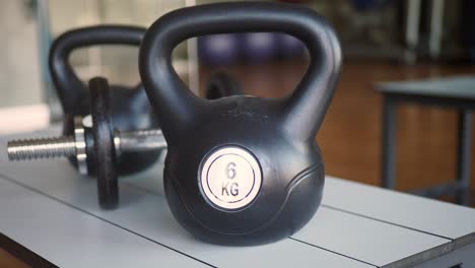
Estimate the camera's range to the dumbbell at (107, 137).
4.2 ft

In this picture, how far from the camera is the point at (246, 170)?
3.8 ft

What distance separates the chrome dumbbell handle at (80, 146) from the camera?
4.2 ft

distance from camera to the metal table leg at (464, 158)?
10.8 ft

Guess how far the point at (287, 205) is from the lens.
3.9 ft

